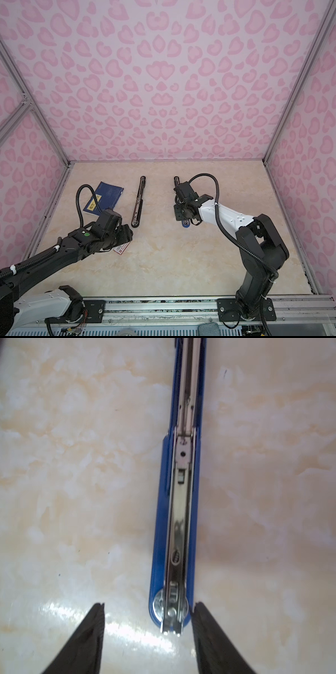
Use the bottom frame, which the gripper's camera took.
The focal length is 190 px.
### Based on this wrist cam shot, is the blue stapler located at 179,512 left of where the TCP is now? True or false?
false

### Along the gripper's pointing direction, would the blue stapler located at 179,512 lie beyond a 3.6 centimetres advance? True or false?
true

